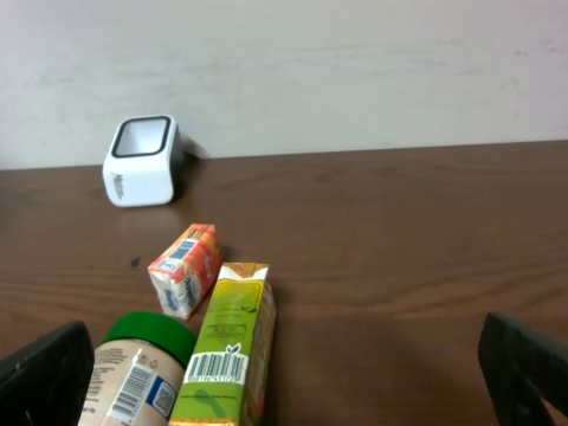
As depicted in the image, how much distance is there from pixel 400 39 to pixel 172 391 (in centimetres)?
50.6

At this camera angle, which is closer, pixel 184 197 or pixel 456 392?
pixel 456 392

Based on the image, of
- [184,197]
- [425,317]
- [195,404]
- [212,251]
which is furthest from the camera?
[184,197]

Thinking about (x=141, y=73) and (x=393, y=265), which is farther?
(x=141, y=73)

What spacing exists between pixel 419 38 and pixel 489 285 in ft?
1.16

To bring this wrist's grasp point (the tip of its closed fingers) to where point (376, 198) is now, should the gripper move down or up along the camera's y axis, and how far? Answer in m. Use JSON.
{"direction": "up", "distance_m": 0.053}

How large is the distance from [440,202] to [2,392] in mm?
460

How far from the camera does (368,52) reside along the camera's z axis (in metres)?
0.53

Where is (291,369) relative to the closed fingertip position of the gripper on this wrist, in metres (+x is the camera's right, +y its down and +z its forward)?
(0.007, 0.079, 0.184)

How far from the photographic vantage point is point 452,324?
30.1 cm

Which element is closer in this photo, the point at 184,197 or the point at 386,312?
the point at 386,312

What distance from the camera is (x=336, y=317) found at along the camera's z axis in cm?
31.7

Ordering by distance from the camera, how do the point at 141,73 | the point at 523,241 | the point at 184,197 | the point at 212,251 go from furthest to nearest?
the point at 141,73 → the point at 184,197 → the point at 523,241 → the point at 212,251

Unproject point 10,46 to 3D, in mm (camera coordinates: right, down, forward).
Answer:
(-404, -245, 554)

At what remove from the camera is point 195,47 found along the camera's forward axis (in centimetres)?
54.1

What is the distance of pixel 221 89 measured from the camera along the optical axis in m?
0.57

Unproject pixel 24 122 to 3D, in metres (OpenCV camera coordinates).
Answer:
(-0.424, -0.148, 0.615)

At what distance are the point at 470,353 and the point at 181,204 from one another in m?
0.37

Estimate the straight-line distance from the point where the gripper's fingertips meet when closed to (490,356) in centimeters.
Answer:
5.0

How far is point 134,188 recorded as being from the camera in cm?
48.9

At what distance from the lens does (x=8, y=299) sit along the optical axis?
366 millimetres

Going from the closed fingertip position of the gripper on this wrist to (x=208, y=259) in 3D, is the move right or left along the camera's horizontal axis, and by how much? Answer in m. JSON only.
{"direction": "left", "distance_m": 0.066}

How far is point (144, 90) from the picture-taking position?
57.7 cm

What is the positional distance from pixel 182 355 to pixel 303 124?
431mm

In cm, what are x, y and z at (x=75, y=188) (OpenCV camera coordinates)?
(-31.4, -3.7, 57.1)

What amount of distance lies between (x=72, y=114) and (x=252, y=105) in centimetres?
29.0

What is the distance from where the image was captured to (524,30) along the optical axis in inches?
19.98
